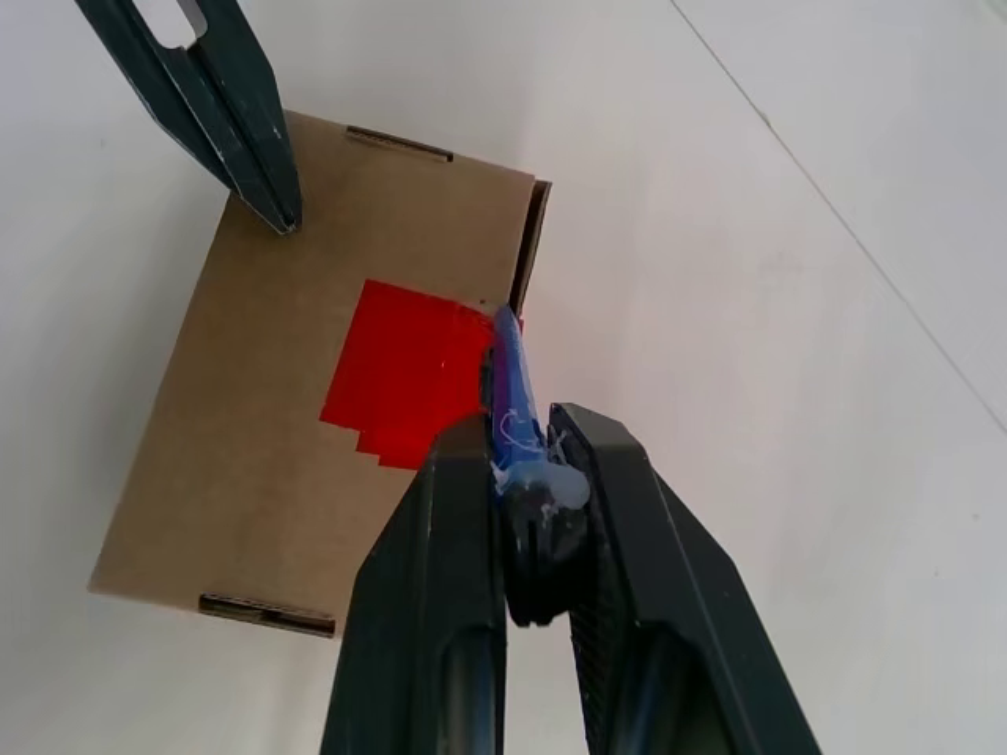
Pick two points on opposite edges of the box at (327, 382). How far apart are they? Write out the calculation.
Actual size ≈ 12.7 cm
Endpoints: (243, 618), (412, 144)
Size in the image = √((412 − 243)² + (618 − 144)²) = 503 px
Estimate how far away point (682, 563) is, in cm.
6.3
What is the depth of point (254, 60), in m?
0.15
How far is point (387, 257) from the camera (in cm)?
16.2
